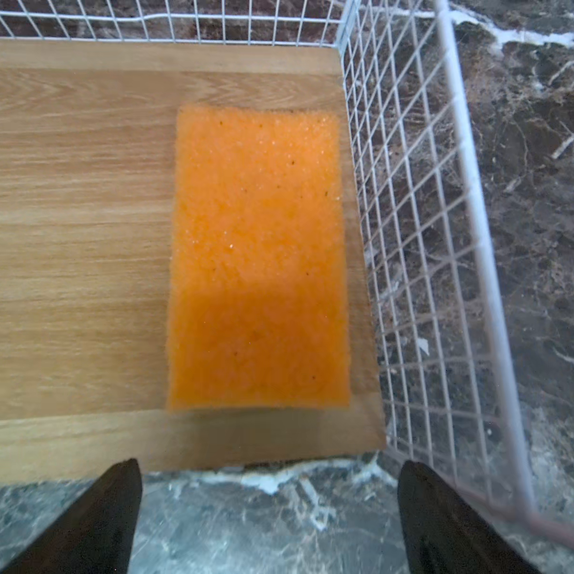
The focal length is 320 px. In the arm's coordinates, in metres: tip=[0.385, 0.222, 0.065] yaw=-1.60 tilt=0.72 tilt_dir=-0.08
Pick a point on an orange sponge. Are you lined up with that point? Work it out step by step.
Orange sponge: at (259, 259)
Spot straight below the gripper: (258, 453)
Gap right in the image ≈ -0.001 m
Gap up in the image ≈ 0.071 m
Image right, in the arm's axes = (cos(yaw), sin(yaw)) = (cos(-1.60), sin(-1.60)) = (-0.029, -1.000)
Image up, in the arm's axes = (-sin(yaw), cos(yaw)) = (1.000, -0.029)
Move = gap right × image right + gap up × image up = -0.001 × (-0.029, -1.000) + 0.071 × (1.000, -0.029) = (0.071, -0.001) m
Target = tip + move = (0.385, 0.222) + (0.071, -0.001) = (0.456, 0.221) m
Distance to move = √(0.071² + (-0.001)²) = 0.071 m
Lined up (within 0.02 m)? 0.071 ≥ 0.02, so no
